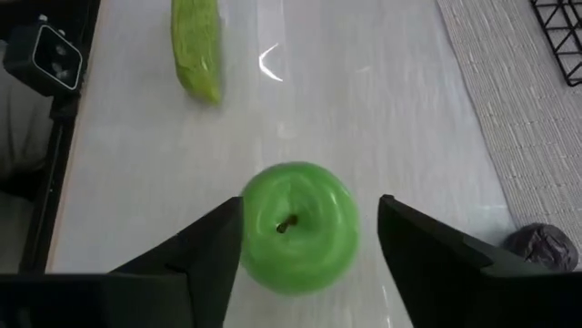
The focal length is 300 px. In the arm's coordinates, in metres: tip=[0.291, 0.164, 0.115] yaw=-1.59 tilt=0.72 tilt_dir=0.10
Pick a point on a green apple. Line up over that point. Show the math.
Green apple: pixel (297, 226)
Spot straight below the gripper: (319, 233)
Offset right in the picture ≈ -0.012 m
Offset up in the picture ≈ 0.005 m
Picture right, in the arm's axes = (cos(yaw), sin(yaw)) = (cos(-1.59), sin(-1.59)) = (-0.019, -1.000)
Picture up, in the arm's axes = (-sin(yaw), cos(yaw)) = (1.000, -0.019)
Move = offset right × picture right + offset up × picture up = -0.012 × (-0.019, -1.000) + 0.005 × (1.000, -0.019) = (0.005, 0.012) m
Goal = tip + move = (0.291, 0.164) + (0.005, 0.012) = (0.296, 0.176) m
Distance to move = √(0.005² + 0.012²) = 0.013 m
Lined up already (within 0.02 m)? 0.013 < 0.02, so yes
